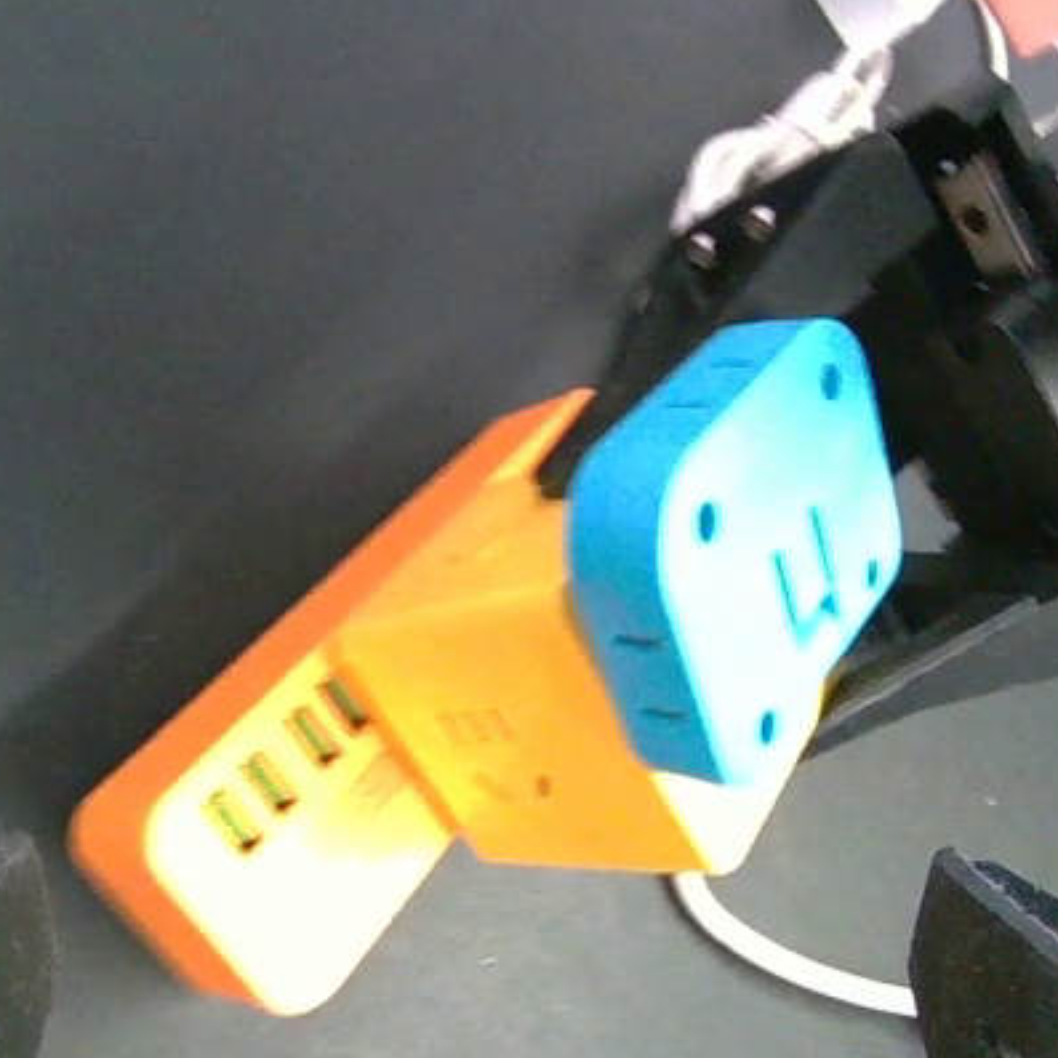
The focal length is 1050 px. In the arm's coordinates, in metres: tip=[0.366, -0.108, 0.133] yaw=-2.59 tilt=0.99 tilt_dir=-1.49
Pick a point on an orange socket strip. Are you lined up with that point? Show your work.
Orange socket strip: at (259, 840)
Going straight down, the gripper lands at: (133, 945)
Gap right in the image: about 0.013 m
Gap up in the image: about 0.017 m
Image right, in the arm's axes = (cos(yaw), sin(yaw)) = (cos(-2.59), sin(-2.59)) = (-0.852, -0.524)
Image up, in the arm's axes = (-sin(yaw), cos(yaw)) = (0.524, -0.852)
Move = gap right * image right + gap up * image up = 0.013 * (-0.852, -0.524) + 0.017 * (0.524, -0.852) = (-0.002, -0.021) m
Goal = tip + move = (0.366, -0.108) + (-0.002, -0.021) = (0.364, -0.129) m
Length of the move = sqrt((-0.002)^2 + (-0.021)^2) = 0.021 m
Lined up (within 0.02 m)? 0.021 >= 0.02, so no
